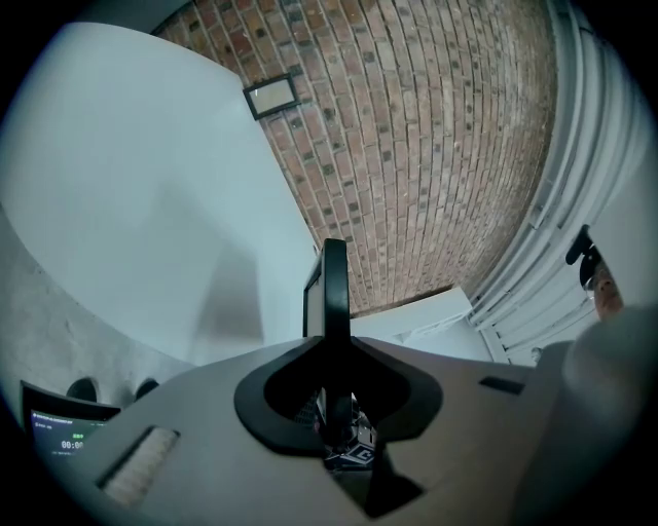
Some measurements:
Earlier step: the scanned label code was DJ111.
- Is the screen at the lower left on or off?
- Switched on
- I need to know which is nearer the camera, the spot at (282, 228) or the spot at (372, 289).
- the spot at (282, 228)
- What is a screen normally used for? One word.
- Viewing
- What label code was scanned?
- The scanned label code was DJ111.
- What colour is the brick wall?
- The brick wall is mostly reddish brown.
